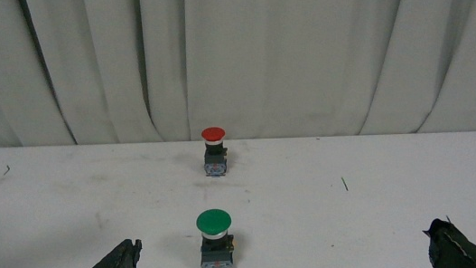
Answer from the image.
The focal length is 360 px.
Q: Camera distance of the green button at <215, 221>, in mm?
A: Somewhere near 393 mm.
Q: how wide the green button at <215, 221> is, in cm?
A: Roughly 3.7 cm.
